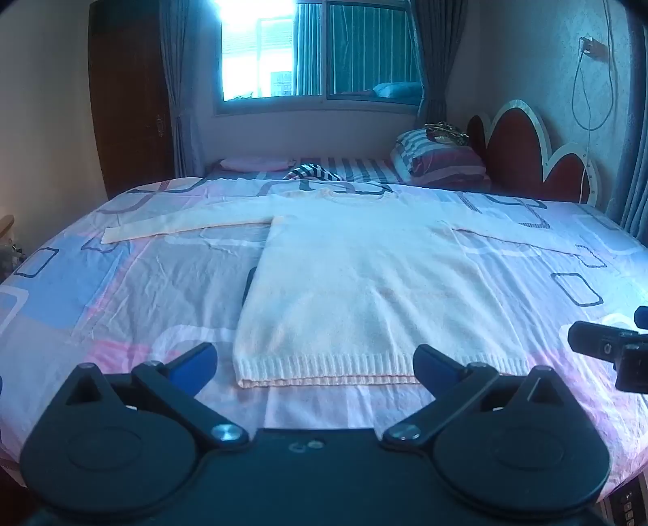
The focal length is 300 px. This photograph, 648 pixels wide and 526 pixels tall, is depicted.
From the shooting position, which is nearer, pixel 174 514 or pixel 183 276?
pixel 174 514

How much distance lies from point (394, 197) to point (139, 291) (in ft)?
2.008

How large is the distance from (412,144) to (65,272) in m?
1.903

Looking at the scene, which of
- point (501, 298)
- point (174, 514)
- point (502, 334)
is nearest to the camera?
point (174, 514)

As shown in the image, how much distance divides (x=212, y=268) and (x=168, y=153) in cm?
214.3

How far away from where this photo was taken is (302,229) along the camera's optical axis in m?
0.572

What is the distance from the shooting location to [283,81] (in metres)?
2.003

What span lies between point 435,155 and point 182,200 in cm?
140.6

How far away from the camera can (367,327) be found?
1.171 feet

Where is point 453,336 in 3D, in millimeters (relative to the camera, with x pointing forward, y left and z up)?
(342, -170, -77)

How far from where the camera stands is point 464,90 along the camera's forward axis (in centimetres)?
178.9

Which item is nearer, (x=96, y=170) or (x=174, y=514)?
(x=174, y=514)

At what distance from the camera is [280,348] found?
1.071ft

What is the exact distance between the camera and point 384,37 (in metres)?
1.768

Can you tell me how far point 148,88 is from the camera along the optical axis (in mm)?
1755

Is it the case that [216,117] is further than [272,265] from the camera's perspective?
Yes

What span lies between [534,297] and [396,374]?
30.9 cm

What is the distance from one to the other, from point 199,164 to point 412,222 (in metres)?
1.984

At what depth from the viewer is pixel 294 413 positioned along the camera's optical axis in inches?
10.41

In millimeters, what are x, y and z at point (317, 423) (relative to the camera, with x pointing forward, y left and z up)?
(257, -1, -139)

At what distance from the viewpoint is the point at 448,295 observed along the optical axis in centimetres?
40.8

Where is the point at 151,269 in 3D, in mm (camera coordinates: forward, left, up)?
(456, 280, 8)

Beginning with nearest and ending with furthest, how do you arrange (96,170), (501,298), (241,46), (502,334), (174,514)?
1. (174,514)
2. (502,334)
3. (501,298)
4. (241,46)
5. (96,170)
